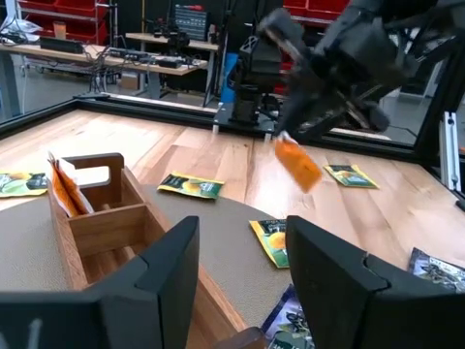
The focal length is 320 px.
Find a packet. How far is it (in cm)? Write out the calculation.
Pixel: (186, 184)
Opposite edges: (164, 180), (219, 191)
Apparent span = √((219 - 164)² + (191 - 180)²) = 56 px
Real span ≈ 7.4 cm
Distance = focal length · real span / apparent span = 320 · 7.4 / 56 = 42.3 cm
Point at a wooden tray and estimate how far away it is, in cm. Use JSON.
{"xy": [102, 237], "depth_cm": 26.1}
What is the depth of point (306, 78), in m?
0.332
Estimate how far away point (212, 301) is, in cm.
18.6
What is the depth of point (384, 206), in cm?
43.7
